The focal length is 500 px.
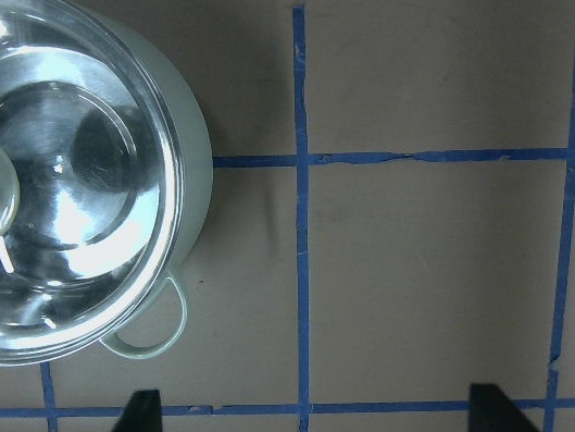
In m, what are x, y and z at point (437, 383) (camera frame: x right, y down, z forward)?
(0.143, 0.160, 0.484)

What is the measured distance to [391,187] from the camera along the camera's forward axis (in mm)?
449

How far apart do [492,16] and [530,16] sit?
3.2cm

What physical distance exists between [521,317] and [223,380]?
0.940 ft

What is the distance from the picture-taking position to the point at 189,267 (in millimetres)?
460

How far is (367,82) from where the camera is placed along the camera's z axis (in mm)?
432

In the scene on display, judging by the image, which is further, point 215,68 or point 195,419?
point 195,419

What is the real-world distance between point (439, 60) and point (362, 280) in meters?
0.204

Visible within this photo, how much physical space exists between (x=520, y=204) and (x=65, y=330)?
0.387m

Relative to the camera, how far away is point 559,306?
472mm

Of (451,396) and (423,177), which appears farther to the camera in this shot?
(451,396)

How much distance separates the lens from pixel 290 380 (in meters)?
0.482

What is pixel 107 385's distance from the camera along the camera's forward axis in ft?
1.572

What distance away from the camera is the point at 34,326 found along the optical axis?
0.349 metres

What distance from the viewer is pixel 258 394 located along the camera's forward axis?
48.4 cm

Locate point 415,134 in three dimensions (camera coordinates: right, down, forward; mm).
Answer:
(112, -71, 441)

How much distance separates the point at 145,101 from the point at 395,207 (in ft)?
0.800

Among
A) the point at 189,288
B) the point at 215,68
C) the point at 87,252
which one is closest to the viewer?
the point at 87,252

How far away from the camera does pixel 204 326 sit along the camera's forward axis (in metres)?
0.470

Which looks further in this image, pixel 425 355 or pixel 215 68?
pixel 425 355

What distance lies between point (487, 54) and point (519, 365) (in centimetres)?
28.8

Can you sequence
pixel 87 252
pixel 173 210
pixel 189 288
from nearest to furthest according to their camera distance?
pixel 173 210, pixel 87 252, pixel 189 288

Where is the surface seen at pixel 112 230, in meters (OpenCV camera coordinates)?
(-0.140, 0.011, 0.399)
